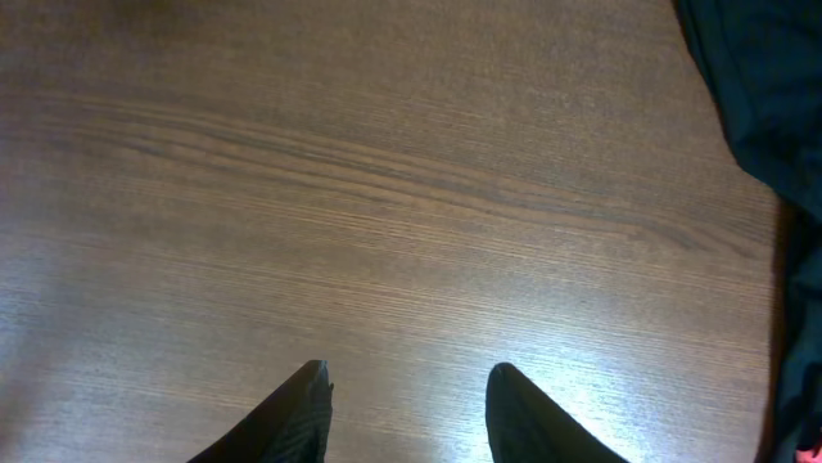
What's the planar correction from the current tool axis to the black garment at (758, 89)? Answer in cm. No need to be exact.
right by 26 cm and up by 4 cm
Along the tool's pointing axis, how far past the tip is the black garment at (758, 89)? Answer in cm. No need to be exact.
25 cm
